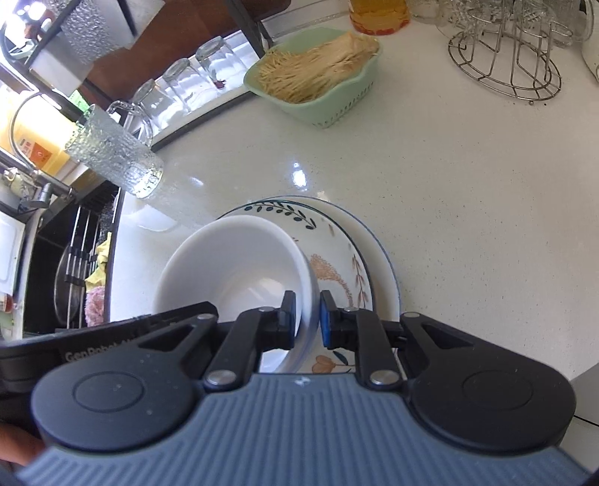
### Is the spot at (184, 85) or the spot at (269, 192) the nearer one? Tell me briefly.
The spot at (269, 192).

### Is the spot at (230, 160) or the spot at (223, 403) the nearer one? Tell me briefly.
The spot at (223, 403).

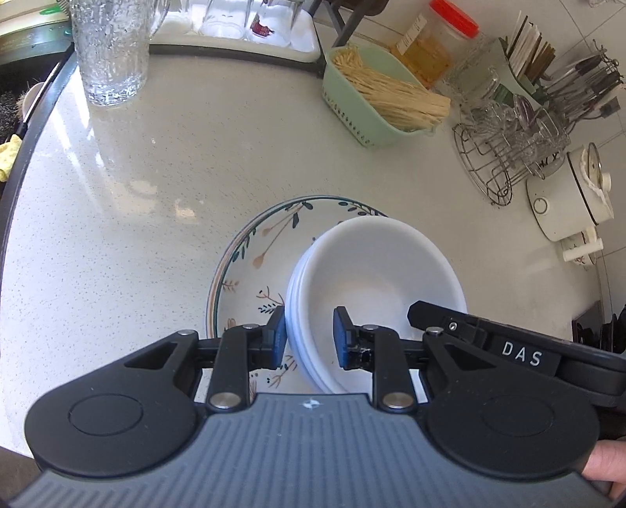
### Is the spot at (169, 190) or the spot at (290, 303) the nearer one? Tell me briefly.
The spot at (290, 303).

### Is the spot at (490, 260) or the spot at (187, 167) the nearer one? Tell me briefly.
The spot at (187, 167).

